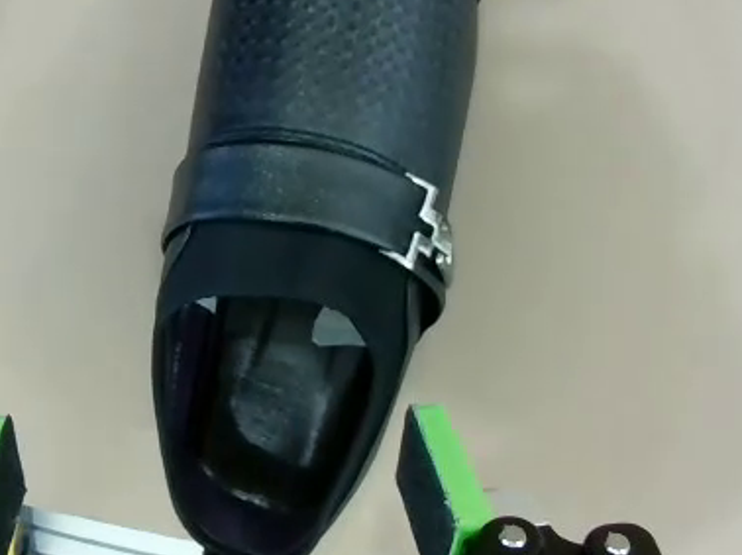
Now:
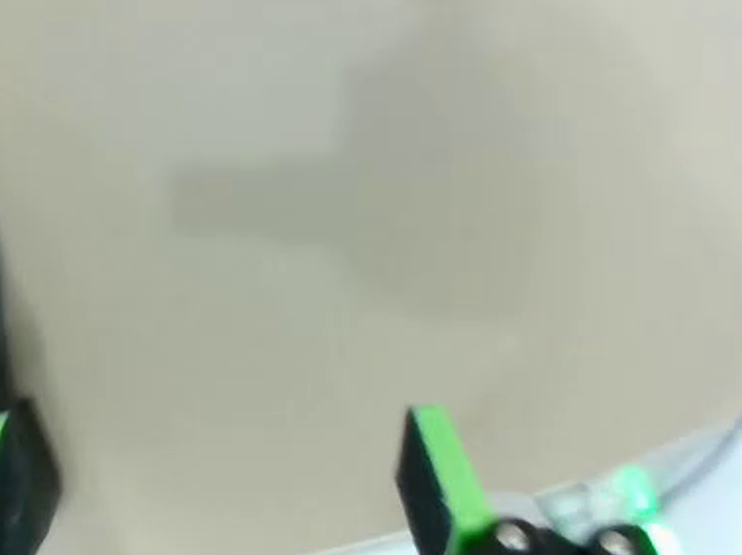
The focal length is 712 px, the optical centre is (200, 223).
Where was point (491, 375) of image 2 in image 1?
out of view
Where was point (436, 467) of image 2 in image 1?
on the gripper
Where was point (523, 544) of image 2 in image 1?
on the gripper
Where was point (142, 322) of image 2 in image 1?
[550, 279]
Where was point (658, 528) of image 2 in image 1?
out of view
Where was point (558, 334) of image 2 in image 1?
out of view
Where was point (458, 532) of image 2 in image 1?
on the gripper
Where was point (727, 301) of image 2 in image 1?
out of view
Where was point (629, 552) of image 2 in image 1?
on the gripper
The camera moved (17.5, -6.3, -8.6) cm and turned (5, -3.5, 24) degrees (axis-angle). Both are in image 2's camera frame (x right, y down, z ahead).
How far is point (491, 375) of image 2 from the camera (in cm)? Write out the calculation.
In image 1: out of view, so can't triangulate
Depth by eye ≈ 30.5 cm
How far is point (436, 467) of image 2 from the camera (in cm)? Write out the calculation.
In image 1: it moves with the camera, so can't triangulate
Depth by eye ≈ 10.9 cm
